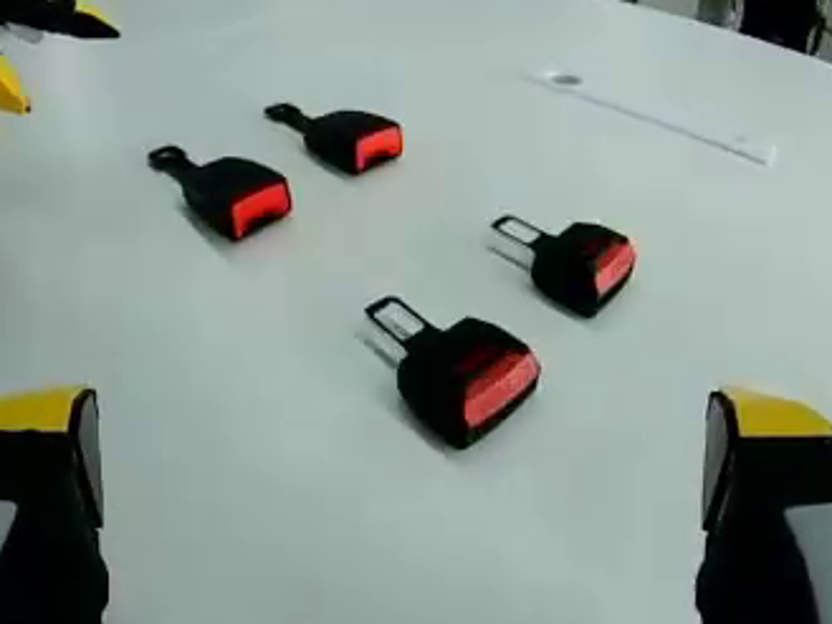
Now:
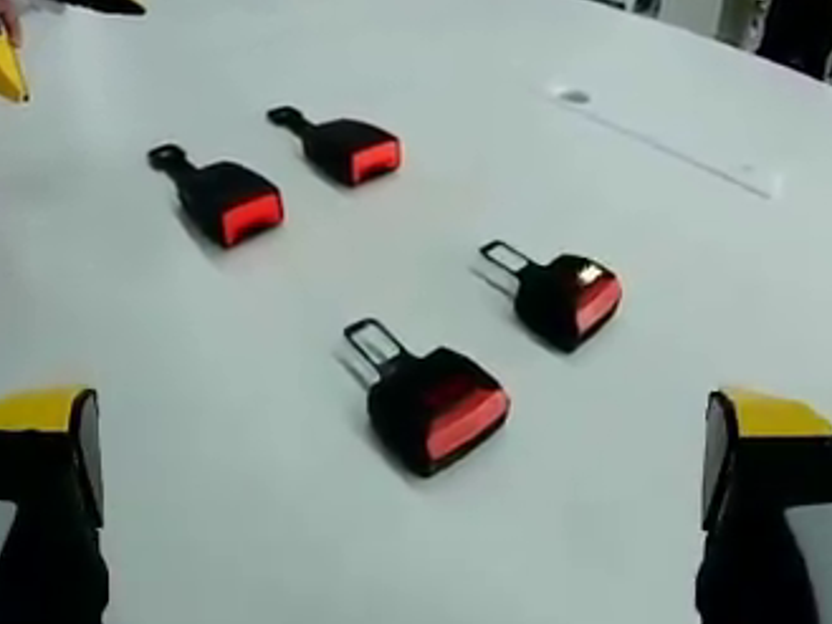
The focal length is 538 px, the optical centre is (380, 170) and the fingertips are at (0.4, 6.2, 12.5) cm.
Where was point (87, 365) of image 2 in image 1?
[98, 360]
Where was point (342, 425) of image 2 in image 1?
[371, 402]
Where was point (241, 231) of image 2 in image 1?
[250, 222]
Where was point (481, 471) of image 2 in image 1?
[516, 437]
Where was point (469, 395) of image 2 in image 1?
[499, 361]
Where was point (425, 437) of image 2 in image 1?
[460, 406]
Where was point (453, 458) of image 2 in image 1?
[489, 426]
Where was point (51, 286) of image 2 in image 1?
[57, 289]
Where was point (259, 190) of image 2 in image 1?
[266, 182]
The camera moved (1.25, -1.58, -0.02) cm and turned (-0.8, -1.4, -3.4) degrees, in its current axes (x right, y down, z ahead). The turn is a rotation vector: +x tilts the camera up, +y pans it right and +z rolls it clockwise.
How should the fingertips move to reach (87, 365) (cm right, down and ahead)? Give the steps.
Match in image 1: (98, 360)
Lens distortion: too large to triangulate
Depth by eye ~ 24.0 cm
Right of the camera ~ -15.5 cm
Down from the camera ~ 10.3 cm
Offset = (right, down, depth) - fingertips = (-15.5, 10.3, 24.0) - (0.4, 6.2, 12.5) = (-15.9, 4.1, 11.5) cm
Between the fingers? no
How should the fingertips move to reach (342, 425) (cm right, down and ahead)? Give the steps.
Match in image 1: (371, 402)
Lens distortion: too large to triangulate
Depth by eye ~ 22.7 cm
Right of the camera ~ -1.7 cm
Down from the camera ~ 11.8 cm
Offset = (right, down, depth) - fingertips = (-1.7, 11.8, 22.7) - (0.4, 6.2, 12.5) = (-2.1, 5.6, 10.2) cm
Between the fingers? no
